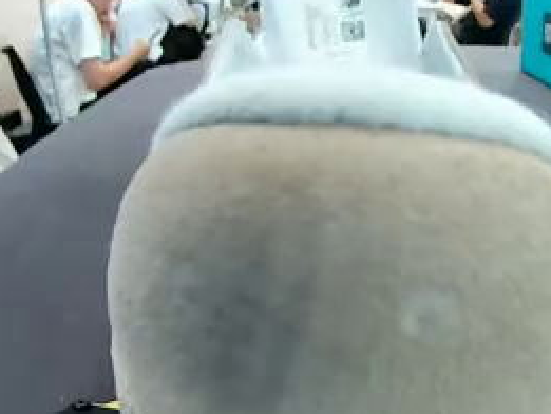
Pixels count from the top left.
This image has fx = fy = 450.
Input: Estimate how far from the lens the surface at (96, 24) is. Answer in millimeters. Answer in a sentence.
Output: The depth of the surface at (96, 24) is 1603 mm.
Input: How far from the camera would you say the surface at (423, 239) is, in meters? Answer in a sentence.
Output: In this image, the depth of the surface at (423, 239) is roughly 0.046 m.
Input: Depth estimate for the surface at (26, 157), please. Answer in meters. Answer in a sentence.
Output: From the lens, the surface at (26, 157) is about 0.465 m away.
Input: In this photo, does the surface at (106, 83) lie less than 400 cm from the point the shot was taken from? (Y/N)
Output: Y
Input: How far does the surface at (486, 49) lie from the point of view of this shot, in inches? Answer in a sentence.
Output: The surface at (486, 49) lies at roughly 28.8 in from the camera.
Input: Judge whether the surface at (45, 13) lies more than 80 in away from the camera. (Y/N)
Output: N
